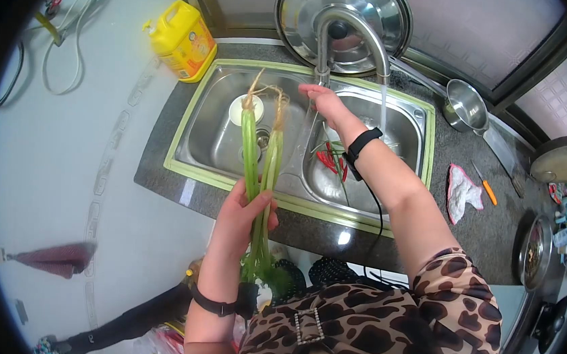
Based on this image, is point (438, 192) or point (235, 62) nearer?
point (438, 192)

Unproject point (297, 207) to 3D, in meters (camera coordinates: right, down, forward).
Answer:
(0.033, 0.074, 0.502)

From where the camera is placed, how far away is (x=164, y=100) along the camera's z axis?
0.630 metres

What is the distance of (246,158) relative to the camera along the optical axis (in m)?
0.293

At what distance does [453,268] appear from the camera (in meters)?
0.157

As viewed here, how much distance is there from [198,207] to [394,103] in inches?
25.00

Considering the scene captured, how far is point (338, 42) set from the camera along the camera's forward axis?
1.531ft

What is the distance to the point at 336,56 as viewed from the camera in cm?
56.5

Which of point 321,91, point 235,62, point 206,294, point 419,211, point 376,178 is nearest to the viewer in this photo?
point 419,211

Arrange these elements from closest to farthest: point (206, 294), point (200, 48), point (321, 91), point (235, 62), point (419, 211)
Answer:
point (419, 211), point (206, 294), point (321, 91), point (200, 48), point (235, 62)

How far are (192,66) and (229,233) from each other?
0.569 metres

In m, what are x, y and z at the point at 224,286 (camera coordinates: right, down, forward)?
(-0.091, 0.162, 0.273)

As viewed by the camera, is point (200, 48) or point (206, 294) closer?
point (206, 294)

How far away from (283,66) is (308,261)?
1.007 m

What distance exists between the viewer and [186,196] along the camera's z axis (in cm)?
55.3

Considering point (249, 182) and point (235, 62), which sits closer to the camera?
point (249, 182)

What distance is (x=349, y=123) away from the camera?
36.6 centimetres

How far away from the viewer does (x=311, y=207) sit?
498mm

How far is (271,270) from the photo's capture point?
390 millimetres

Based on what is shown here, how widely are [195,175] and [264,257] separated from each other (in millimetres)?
338

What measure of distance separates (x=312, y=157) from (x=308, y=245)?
27.4cm

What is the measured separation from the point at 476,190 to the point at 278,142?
0.578 meters

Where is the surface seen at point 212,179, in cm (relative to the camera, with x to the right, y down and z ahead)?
(-20.0, 0.5, 55.8)
